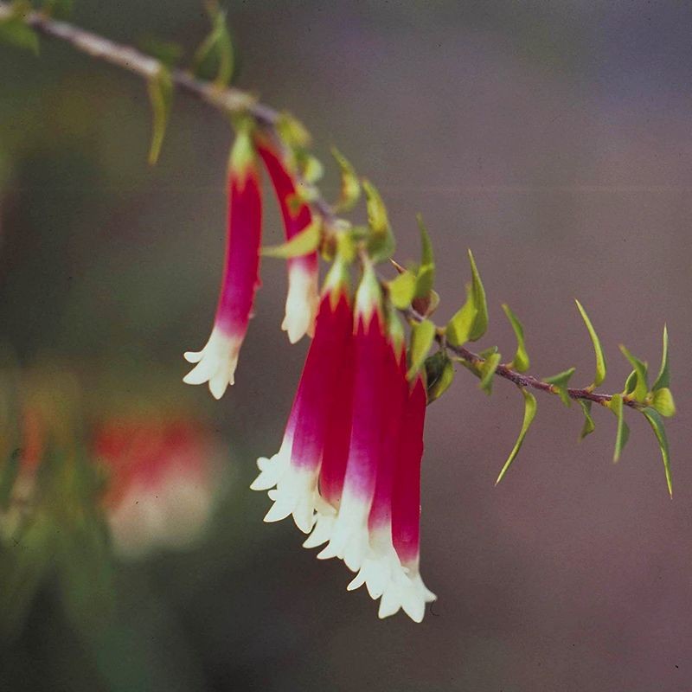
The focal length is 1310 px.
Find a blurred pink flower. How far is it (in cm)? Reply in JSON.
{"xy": [156, 482], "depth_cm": 19.2}
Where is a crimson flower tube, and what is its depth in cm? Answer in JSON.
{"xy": [362, 429], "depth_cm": 10.2}
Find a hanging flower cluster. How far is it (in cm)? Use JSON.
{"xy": [368, 367], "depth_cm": 10.1}
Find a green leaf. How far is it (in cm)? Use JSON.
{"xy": [522, 432], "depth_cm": 10.8}
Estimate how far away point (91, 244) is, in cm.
22.3
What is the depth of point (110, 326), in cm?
21.6
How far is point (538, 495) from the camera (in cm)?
27.1
